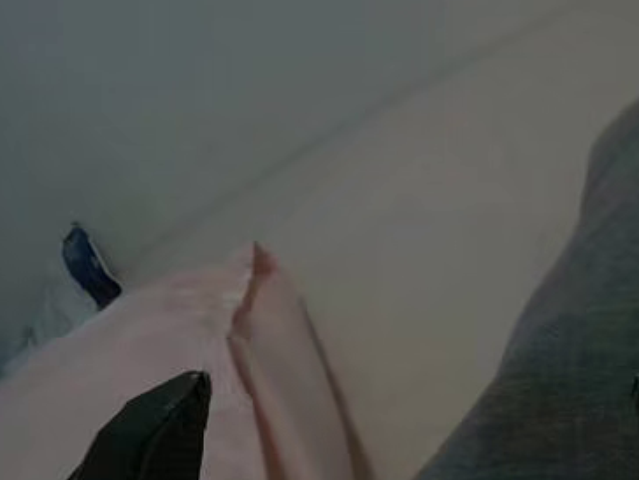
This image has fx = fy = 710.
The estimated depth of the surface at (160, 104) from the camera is 948 mm.
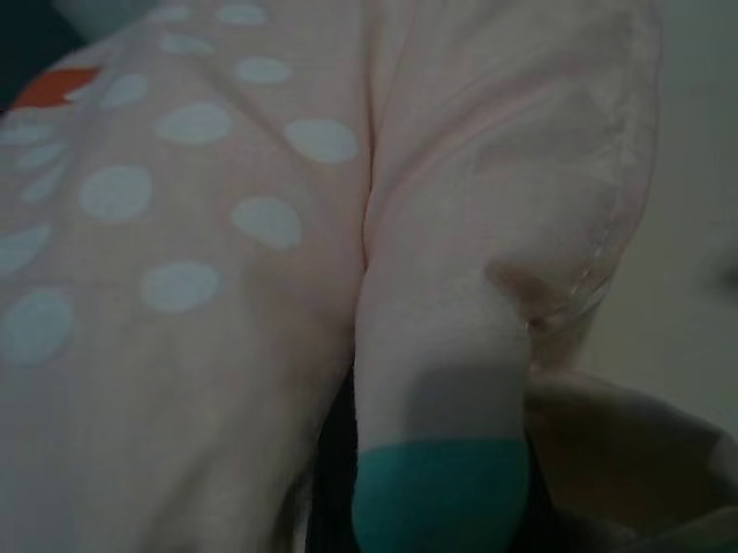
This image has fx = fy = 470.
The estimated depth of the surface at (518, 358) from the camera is 62 mm.
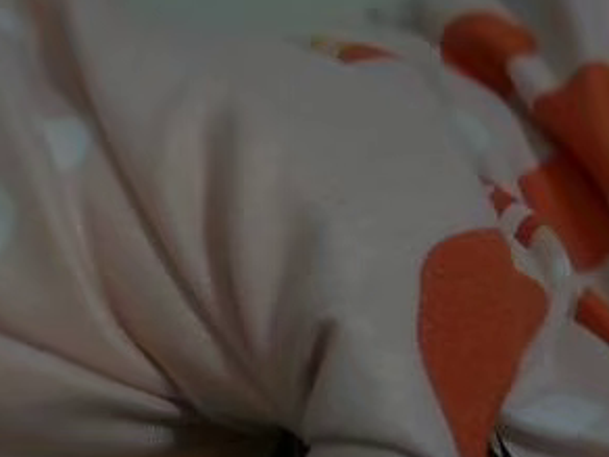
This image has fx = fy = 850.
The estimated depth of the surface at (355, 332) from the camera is 77 mm.
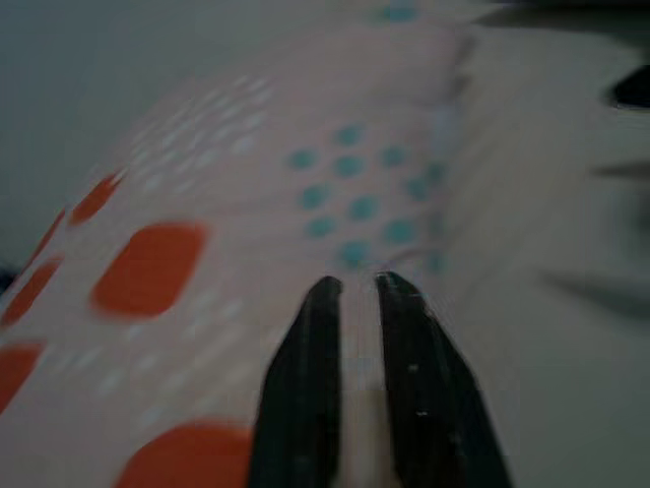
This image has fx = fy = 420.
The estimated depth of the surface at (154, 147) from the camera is 290 mm.
